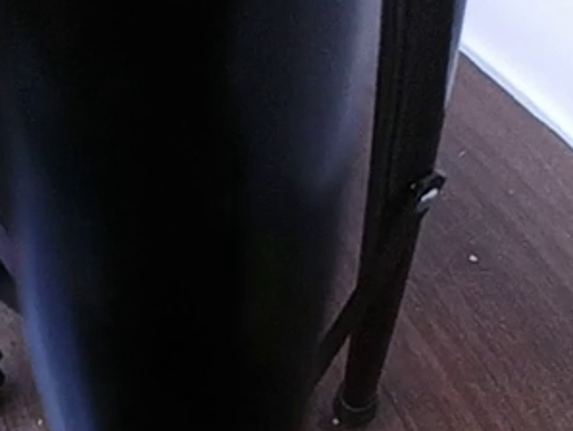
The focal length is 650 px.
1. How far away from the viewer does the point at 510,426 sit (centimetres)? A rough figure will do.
27 cm
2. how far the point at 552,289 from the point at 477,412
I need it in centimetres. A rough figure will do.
9 cm
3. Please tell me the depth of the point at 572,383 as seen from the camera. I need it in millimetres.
292 mm
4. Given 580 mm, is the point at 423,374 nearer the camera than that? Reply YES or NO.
YES
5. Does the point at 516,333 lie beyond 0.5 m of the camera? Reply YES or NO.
NO
